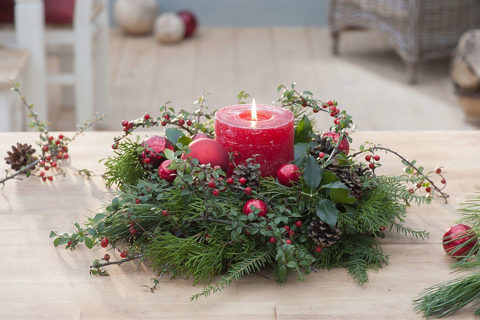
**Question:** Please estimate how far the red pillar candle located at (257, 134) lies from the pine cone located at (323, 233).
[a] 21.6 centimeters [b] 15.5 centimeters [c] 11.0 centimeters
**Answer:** [b] 15.5 centimeters

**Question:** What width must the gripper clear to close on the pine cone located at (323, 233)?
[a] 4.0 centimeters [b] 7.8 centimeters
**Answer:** [a] 4.0 centimeters

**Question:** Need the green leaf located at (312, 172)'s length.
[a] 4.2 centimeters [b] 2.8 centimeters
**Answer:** [a] 4.2 centimeters

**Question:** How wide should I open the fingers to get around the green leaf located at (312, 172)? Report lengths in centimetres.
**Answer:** 2.4 centimeters

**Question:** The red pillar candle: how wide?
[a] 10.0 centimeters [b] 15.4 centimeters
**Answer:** [a] 10.0 centimeters

